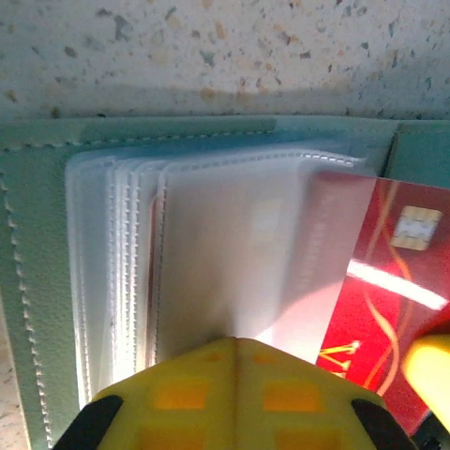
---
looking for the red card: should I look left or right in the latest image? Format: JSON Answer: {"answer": "right"}
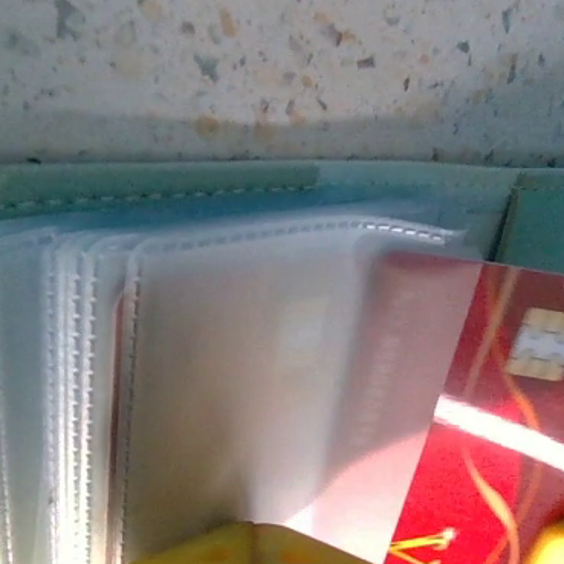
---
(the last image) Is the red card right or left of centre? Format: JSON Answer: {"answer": "right"}
